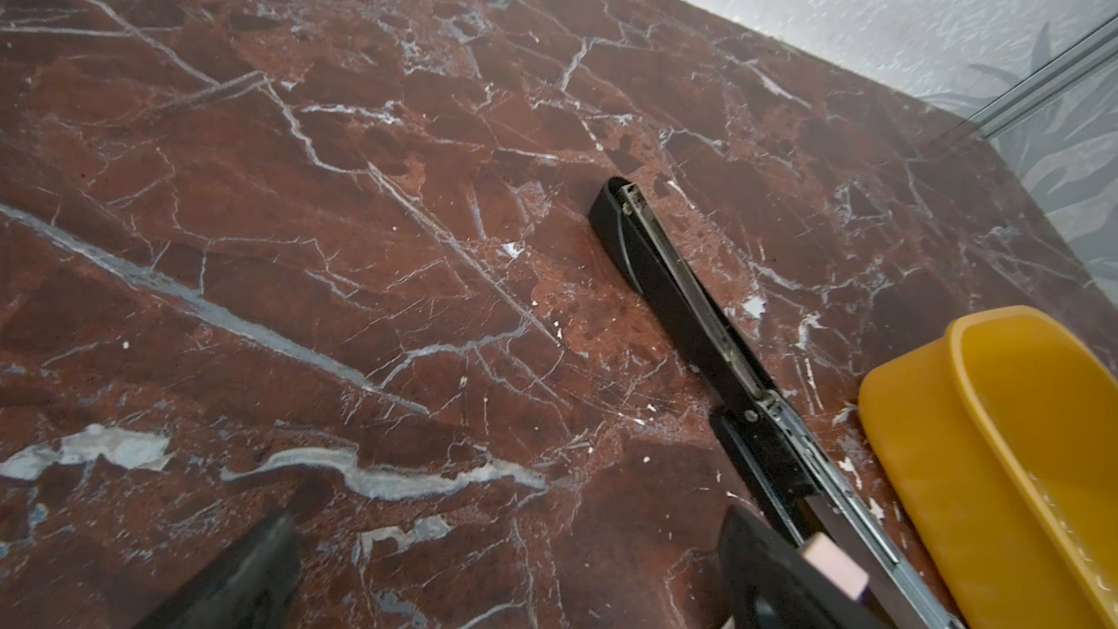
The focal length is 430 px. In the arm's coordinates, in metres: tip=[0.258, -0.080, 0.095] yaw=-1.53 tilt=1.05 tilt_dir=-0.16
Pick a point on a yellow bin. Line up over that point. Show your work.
Yellow bin: at (985, 474)
Going straight down, the gripper lands at: (428, 552)
Gap right in the picture ≈ 0.266 m
Gap up in the picture ≈ 0.031 m
Picture right, in the arm's axes = (cos(yaw), sin(yaw)) = (cos(-1.53), sin(-1.53)) = (0.041, -0.999)
Picture up, in the arm's axes = (-sin(yaw), cos(yaw)) = (0.999, 0.041)
Move = gap right × picture right + gap up × picture up = 0.266 × (0.041, -0.999) + 0.031 × (0.999, 0.041) = (0.042, -0.264) m
Goal = tip + move = (0.258, -0.080) + (0.042, -0.264) = (0.300, -0.344) m
Distance to move = √(0.042² + (-0.264)²) = 0.267 m
Already lined up (within 0.02 m)? 0.267 ≥ 0.02, so no
